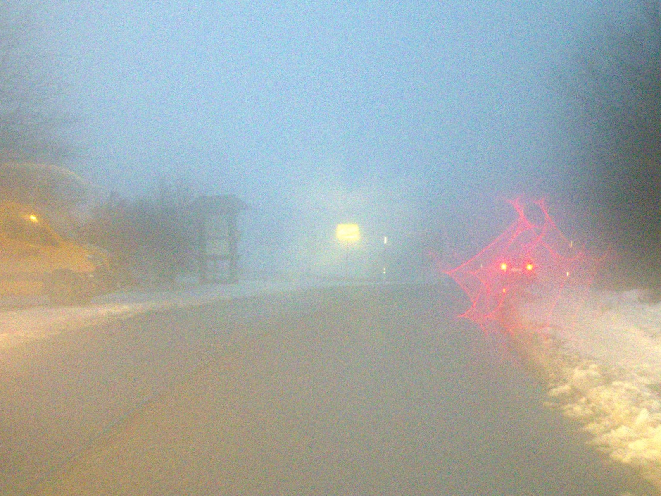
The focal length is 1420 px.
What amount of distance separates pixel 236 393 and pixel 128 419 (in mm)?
1908

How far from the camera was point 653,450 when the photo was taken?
9491 millimetres

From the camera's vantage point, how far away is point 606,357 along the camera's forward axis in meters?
15.8

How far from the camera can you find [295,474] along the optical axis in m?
8.76

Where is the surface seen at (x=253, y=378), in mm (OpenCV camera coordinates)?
(-796, 1337, 14585)

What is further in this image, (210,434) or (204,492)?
(210,434)

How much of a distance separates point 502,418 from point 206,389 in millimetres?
3189

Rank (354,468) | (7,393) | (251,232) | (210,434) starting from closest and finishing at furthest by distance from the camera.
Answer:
1. (354,468)
2. (210,434)
3. (7,393)
4. (251,232)

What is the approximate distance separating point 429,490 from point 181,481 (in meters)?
1.49

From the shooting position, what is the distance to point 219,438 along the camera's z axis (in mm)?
10259

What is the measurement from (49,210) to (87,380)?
16.8 m

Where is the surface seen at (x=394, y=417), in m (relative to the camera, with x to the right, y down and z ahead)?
(0.52, 1.38, 11.59)

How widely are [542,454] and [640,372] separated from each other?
187 inches

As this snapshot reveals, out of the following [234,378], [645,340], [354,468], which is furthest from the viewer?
[645,340]

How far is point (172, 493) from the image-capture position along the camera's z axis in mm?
8143

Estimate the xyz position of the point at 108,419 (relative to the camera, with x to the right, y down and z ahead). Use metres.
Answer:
(-1.76, 1.35, 11.19)

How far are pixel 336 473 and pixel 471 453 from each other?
1.47m

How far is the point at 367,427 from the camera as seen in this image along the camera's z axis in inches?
437

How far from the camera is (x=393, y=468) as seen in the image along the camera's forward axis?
30.1 ft

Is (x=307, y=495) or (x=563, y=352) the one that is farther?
(x=563, y=352)

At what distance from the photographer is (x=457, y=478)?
8.73 metres

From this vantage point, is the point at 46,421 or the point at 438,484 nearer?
the point at 438,484

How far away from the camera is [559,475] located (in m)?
8.87
